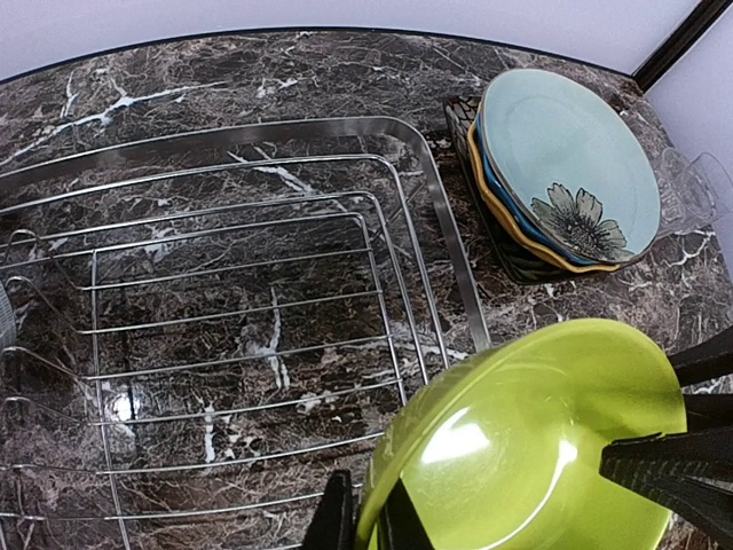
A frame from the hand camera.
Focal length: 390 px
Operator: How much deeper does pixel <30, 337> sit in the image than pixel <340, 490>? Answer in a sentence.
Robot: Relative to the camera, pixel <30, 337> is deeper than pixel <340, 490> by 14 centimeters.
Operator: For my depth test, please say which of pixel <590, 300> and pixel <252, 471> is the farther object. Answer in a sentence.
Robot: Measured from the camera, the farther of pixel <590, 300> and pixel <252, 471> is pixel <590, 300>.
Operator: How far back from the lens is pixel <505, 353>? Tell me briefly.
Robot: The camera's distance to pixel <505, 353> comes out to 8 centimeters.
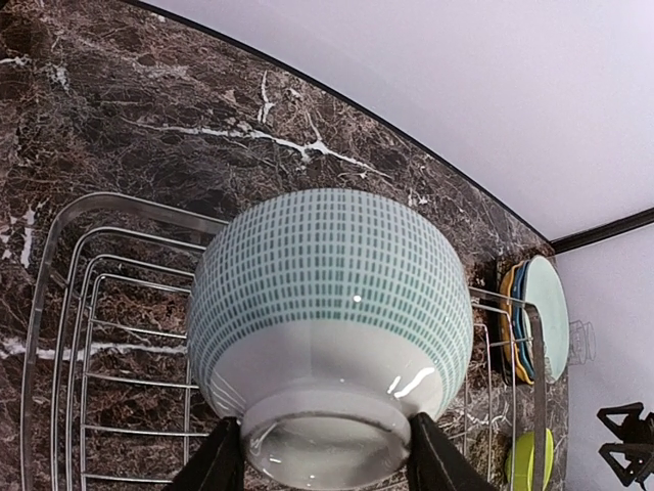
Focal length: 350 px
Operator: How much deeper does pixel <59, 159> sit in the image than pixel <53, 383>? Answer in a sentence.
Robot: Relative to the camera, pixel <59, 159> is deeper than pixel <53, 383> by 4 centimeters.
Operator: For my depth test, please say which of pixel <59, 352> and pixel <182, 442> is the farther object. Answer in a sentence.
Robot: Measured from the camera, the farther of pixel <59, 352> and pixel <182, 442> is pixel <182, 442>.
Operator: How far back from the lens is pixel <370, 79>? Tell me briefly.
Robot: The camera's distance to pixel <370, 79> comes out to 40 centimeters.
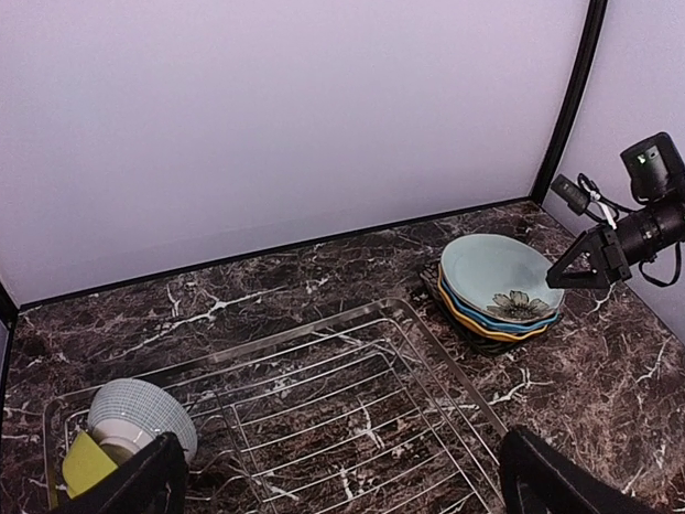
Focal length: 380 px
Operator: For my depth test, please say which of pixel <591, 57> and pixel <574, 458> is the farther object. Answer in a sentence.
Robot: Measured from the camera, the farther of pixel <591, 57> and pixel <574, 458> is pixel <591, 57>.
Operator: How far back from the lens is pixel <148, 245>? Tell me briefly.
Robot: The camera's distance to pixel <148, 245> comes out to 55 centimeters.
